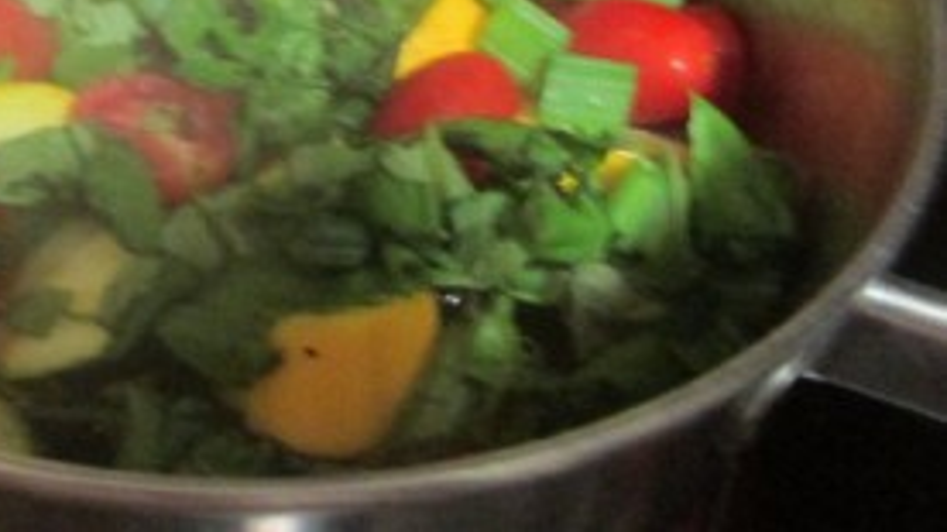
gripper aperture needed for the cherry tomato seen at (660, 49), in cm? about 2.0 centimetres
The cherry tomato seen at (660, 49) length, in cm? about 3.0 centimetres
Give the depth of the cherry tomato seen at (660, 49) relative to the camera. (in cm) about 46.3 centimetres
